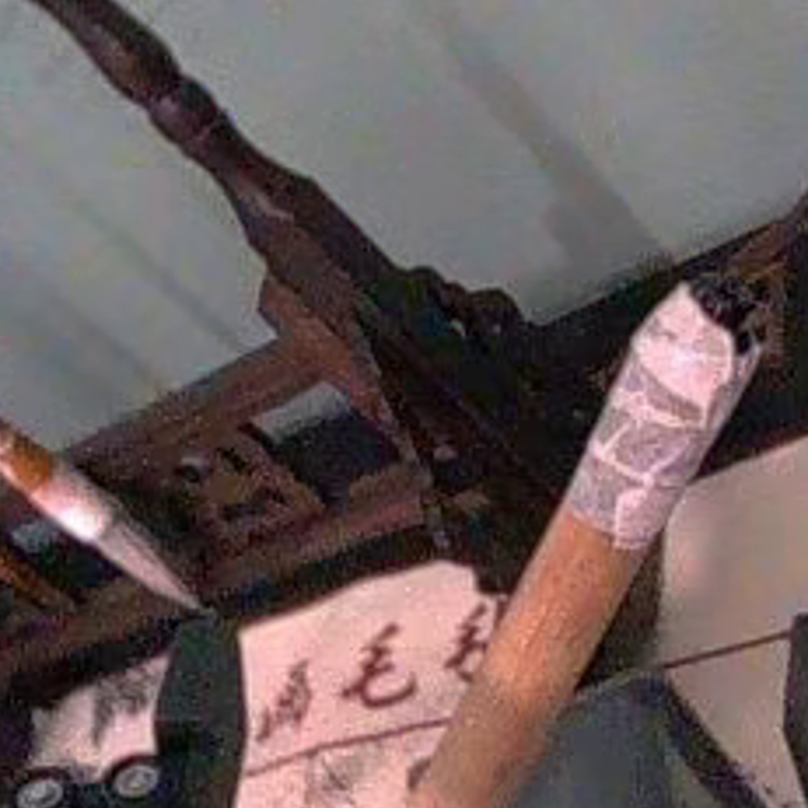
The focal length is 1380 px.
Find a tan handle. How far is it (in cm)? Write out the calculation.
Pixel: (568, 599)
Opposite edges: (460, 710), (540, 753)
Apparent span = √((540 - 460)² + (753 - 710)²) = 91 px
Actual span ≈ 1.3 cm
Distance = focal length × actual span / apparent span = 1380 × 1.3 / 91 = 19.7 cm
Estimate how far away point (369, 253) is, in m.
0.289
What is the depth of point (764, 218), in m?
0.418
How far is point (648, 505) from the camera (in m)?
0.175
